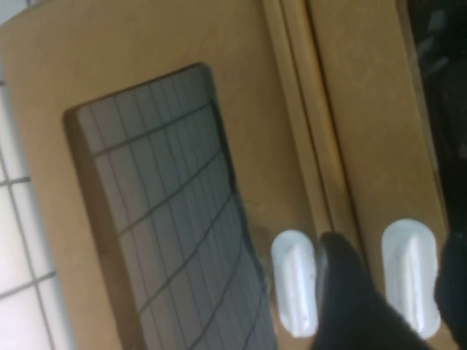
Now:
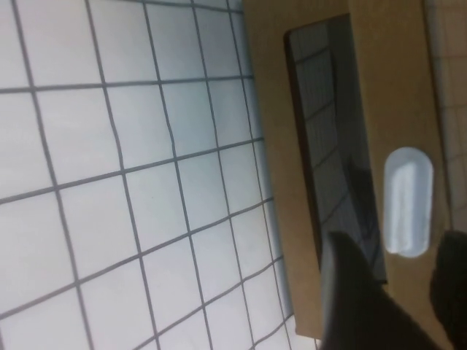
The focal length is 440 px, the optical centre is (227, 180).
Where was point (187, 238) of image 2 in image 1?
out of view
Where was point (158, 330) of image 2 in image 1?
out of view
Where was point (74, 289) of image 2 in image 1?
out of view
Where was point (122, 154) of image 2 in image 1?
out of view
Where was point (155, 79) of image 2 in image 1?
out of view
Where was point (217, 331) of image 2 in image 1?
out of view
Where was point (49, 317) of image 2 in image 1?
out of view
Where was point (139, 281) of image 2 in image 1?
out of view
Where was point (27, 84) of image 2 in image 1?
out of view
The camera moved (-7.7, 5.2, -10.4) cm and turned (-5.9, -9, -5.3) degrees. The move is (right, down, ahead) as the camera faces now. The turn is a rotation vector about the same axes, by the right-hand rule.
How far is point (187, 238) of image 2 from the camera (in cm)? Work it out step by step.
Match in image 1: out of view, so can't triangulate
Depth ~ 27.4 cm
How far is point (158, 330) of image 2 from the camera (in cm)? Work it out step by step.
Match in image 1: out of view, so can't triangulate
Depth ~ 25.2 cm
